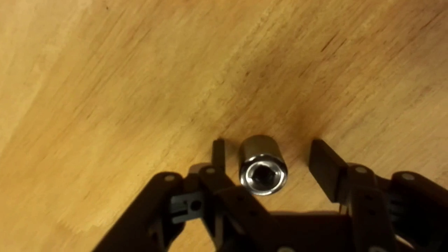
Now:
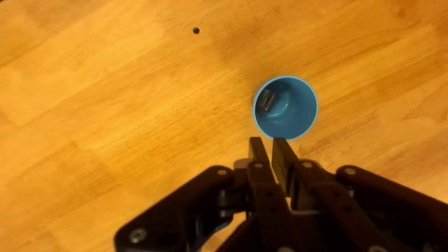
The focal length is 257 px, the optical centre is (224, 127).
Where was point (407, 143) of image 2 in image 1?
out of view
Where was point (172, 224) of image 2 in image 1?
on the gripper
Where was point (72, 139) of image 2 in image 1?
[46, 226]
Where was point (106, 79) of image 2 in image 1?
[41, 87]
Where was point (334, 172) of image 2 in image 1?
on the gripper
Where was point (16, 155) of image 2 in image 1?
out of view
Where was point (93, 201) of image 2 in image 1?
out of view
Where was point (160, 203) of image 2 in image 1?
on the gripper
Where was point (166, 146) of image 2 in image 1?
hidden
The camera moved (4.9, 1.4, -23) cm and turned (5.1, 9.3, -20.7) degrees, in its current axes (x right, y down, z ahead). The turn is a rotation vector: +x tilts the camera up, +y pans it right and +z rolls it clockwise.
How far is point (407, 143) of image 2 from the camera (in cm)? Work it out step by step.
In image 1: out of view, so can't triangulate
Depth ~ 39.7 cm
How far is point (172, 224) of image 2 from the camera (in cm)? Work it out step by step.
In image 1: it moves with the camera, so can't triangulate
Depth ~ 8.7 cm
